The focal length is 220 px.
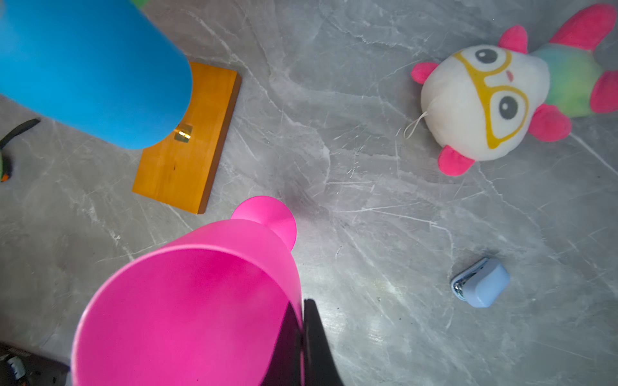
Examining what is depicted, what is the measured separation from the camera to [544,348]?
0.26 meters

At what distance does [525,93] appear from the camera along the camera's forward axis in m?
0.22

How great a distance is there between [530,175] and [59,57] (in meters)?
0.45

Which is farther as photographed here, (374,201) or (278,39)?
(278,39)

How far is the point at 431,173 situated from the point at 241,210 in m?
0.26

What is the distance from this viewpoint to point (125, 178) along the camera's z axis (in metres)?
0.37

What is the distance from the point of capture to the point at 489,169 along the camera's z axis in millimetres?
288

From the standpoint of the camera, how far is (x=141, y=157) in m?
0.34

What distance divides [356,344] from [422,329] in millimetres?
88

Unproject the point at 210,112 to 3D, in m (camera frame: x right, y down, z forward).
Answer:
(-0.140, -0.106, 0.332)

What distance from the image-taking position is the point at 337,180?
1.036 feet

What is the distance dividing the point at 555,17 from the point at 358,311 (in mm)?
455

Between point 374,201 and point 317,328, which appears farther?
point 374,201

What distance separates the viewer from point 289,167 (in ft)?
1.08

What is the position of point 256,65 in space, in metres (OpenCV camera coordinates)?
(-0.073, -0.183, 0.349)

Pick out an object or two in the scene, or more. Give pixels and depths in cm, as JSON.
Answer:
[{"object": "soft toy", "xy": [485, 104], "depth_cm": 22.1}]

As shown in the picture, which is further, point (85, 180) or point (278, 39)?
point (85, 180)

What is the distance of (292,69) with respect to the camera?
0.34m
